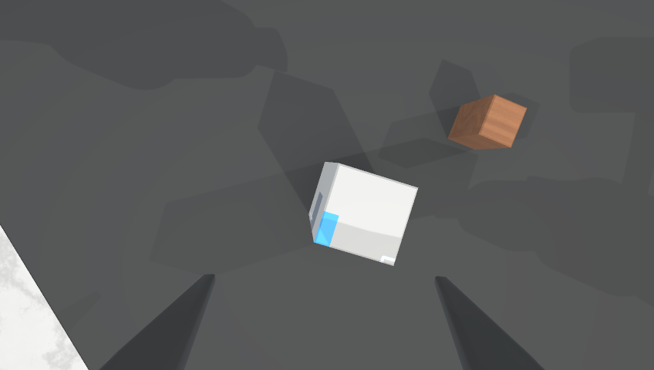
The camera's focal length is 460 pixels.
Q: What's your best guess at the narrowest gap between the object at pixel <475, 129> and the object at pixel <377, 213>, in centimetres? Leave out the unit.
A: 5.5
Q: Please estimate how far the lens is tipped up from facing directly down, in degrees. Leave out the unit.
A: 5
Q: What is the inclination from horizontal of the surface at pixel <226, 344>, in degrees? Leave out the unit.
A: 0
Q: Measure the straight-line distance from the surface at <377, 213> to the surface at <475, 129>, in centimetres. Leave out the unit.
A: 10.0
